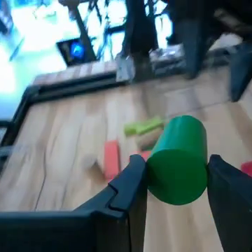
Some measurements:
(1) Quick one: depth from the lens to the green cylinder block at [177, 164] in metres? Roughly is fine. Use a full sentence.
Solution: In camera coordinates, the green cylinder block at [177, 164] has a depth of 0.10 meters.
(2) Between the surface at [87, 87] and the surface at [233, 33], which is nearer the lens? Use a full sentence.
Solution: Between the surface at [233, 33] and the surface at [87, 87], the one that comes first in depth is the surface at [233, 33].
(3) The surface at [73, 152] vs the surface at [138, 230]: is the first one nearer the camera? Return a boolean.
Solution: false
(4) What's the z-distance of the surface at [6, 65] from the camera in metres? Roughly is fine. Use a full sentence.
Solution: Measured from the camera, the surface at [6, 65] is 3.34 meters away.
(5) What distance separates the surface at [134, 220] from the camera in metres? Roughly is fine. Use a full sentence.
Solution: Judging by eye, the surface at [134, 220] is 0.07 meters from the camera.
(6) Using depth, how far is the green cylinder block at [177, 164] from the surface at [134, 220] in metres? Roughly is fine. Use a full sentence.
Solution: The segment joining the green cylinder block at [177, 164] and the surface at [134, 220] has a length of 0.04 meters.
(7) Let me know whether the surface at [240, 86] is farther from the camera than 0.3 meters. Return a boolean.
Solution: false
